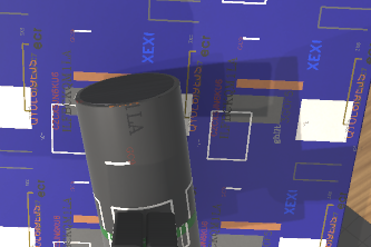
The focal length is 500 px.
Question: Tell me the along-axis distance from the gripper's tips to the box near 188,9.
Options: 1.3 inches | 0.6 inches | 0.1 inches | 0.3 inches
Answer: 1.3 inches

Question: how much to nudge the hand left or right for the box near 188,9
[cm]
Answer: right 1.4 centimetres

